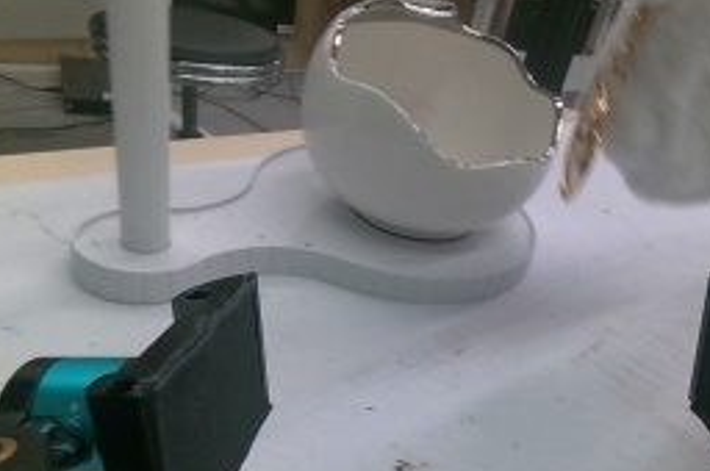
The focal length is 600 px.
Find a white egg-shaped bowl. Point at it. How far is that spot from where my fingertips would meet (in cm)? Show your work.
Where the fingertips would meet: at (478, 344), depth: about 11.4 cm
White egg-shaped bowl: at (403, 73), depth: about 35.0 cm
Ahead = object depth - fingertip depth = 35.0 - 11.4 = 23.6 cm
Right of the fingertips: about -2.4 cm
Down from the fingertips: about -14.2 cm
Straight-line distance = sqrt(ahead^2 + right^2 + down^2) = sqrt(23.6^2 + (-2.4)^2 + (-14.2)^2) = 27.6 cm
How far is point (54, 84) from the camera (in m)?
2.062
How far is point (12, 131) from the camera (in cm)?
172.8
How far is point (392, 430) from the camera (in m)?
0.226
